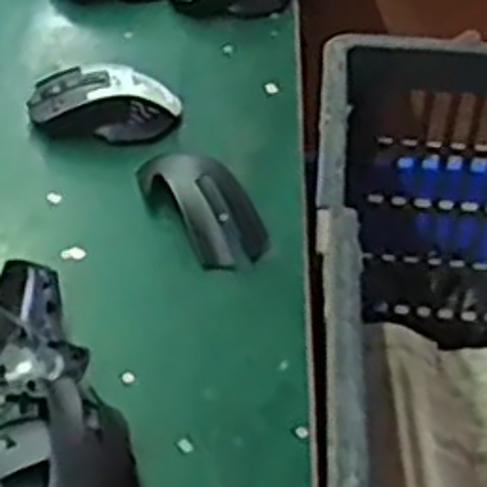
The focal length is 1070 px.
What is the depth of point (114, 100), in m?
0.817
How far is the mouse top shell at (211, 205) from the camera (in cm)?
74.3
